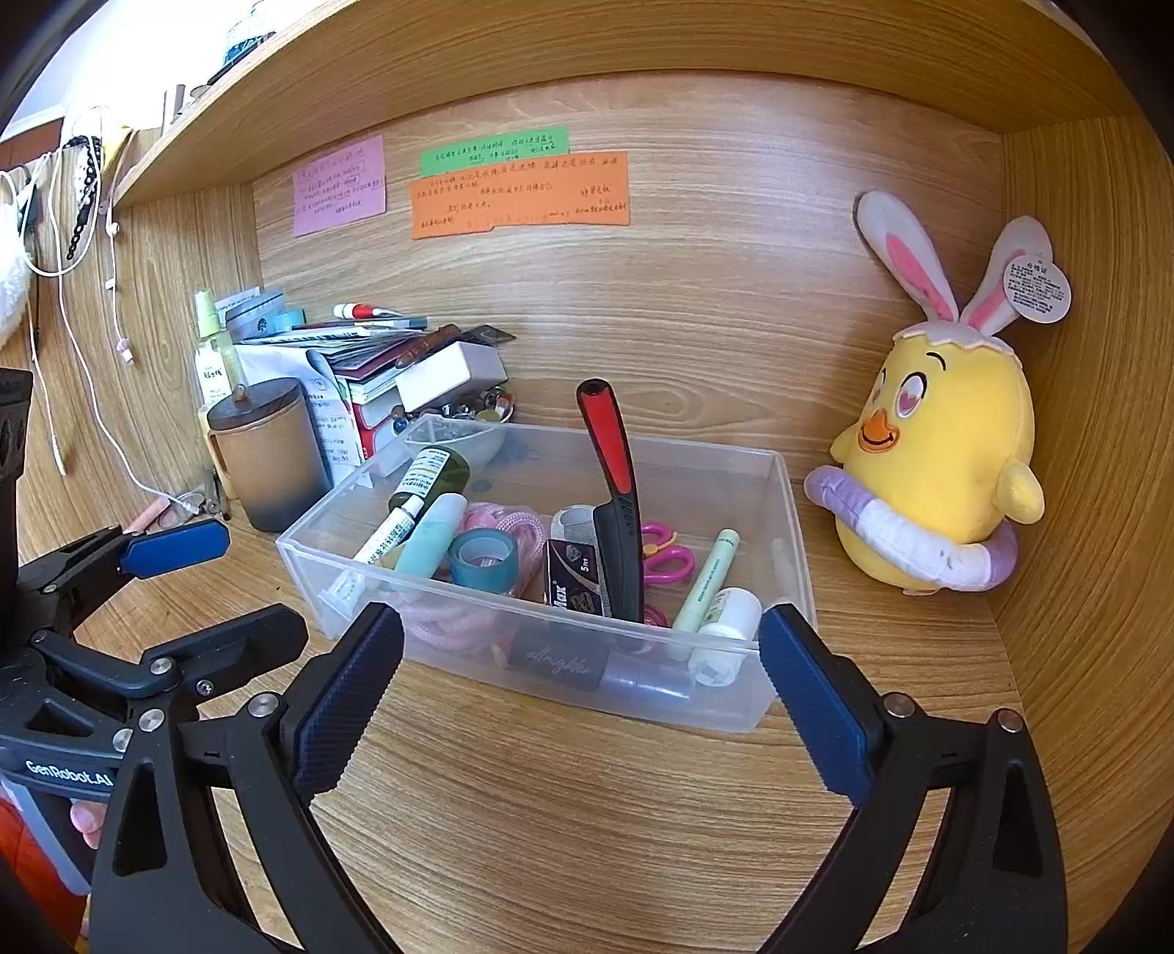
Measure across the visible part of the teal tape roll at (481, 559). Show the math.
Actual span ≈ 3.8 cm
Opposite edges: (448, 560), (519, 560)
Span in pixels = 519 - 448 = 71 px
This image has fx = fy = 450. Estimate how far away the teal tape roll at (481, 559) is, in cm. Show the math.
Depth = focal length * actual span / span in pixels = 450 * 3.8 / 71 = 24.1 cm
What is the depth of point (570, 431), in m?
0.300
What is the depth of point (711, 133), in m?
0.253
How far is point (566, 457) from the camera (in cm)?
31.0
